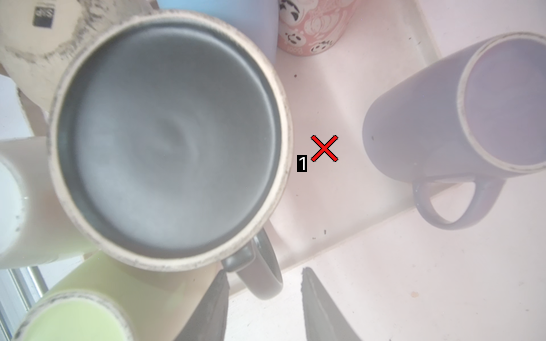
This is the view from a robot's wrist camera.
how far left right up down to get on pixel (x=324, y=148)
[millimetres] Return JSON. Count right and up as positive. {"right_mm": 65, "up_mm": 20}
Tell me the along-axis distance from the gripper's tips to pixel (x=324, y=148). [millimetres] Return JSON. {"value_mm": 117}
